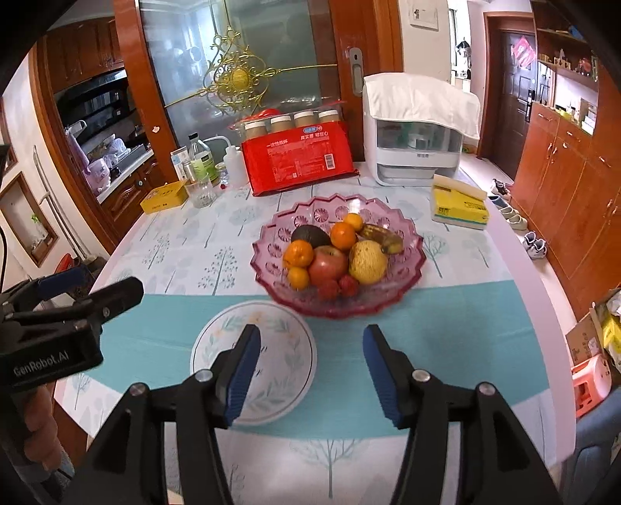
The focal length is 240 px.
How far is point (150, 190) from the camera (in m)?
1.49
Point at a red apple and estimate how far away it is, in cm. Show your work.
Position in the image: (328, 265)
Edge pixels: (308, 269), (347, 257)
Size in pixels = √((347 - 308)² + (269 - 257)²) = 41 px
True size ≈ 6.4 cm
Distance from the camera = focal length × true size / size in pixels = 240 × 6.4 / 41 = 37.5 cm
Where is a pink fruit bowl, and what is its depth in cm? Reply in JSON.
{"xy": [322, 213], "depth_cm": 46.5}
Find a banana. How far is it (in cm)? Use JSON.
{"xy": [391, 242], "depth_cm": 31.6}
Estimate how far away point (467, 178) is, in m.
0.59
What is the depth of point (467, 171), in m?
2.09
